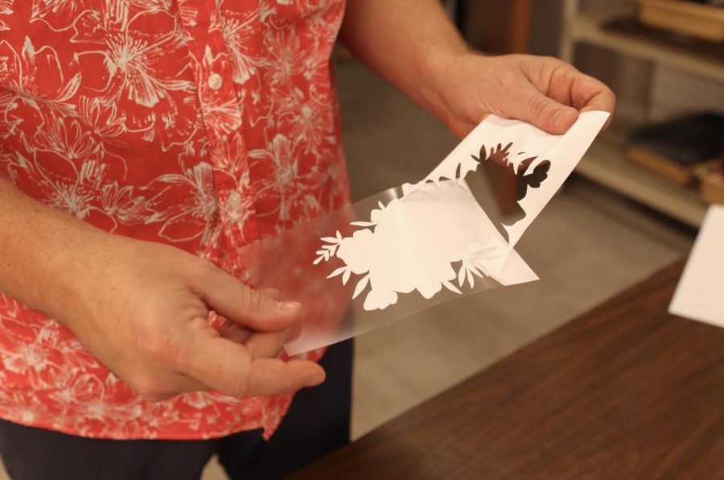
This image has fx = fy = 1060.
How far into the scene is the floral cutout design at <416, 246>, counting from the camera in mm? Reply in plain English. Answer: 667 mm or so.
